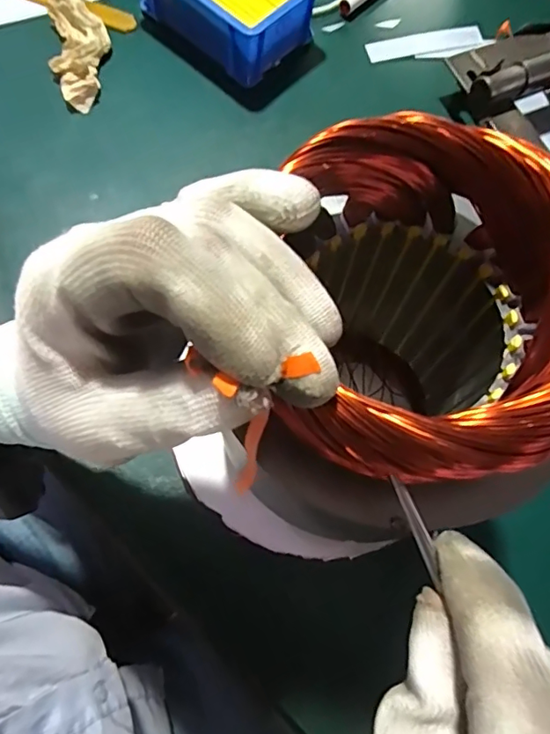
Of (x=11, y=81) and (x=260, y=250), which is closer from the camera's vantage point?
(x=260, y=250)

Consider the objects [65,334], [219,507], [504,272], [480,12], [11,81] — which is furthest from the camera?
[480,12]

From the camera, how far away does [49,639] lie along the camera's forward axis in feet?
0.974

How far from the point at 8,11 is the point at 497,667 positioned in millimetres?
608

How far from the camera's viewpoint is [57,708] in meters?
0.269

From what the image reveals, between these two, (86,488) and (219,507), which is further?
(86,488)

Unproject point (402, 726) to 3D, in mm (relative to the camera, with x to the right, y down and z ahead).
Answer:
(35, 99, 139)

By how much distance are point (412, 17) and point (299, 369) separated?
1.689 feet

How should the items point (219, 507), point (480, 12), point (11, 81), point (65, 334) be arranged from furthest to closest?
point (480, 12), point (11, 81), point (219, 507), point (65, 334)

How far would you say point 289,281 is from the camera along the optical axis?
154 millimetres

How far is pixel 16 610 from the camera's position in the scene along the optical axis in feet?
1.006

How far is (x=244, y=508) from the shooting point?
1.050 feet

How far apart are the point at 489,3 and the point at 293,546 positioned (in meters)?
0.567

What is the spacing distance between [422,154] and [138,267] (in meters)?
0.132

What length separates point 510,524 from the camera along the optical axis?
0.348 metres

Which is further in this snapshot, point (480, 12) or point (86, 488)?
point (480, 12)

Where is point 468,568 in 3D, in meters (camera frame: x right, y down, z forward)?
(0.054, 0.057, 0.145)

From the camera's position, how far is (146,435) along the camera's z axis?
0.492 feet

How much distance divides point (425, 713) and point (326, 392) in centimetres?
9.1

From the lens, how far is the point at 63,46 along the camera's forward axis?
0.448 metres

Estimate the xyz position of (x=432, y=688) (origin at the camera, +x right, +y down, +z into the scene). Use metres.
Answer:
(0.043, 0.089, 0.140)

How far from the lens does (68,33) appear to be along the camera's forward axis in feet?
1.482

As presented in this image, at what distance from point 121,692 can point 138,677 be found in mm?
98
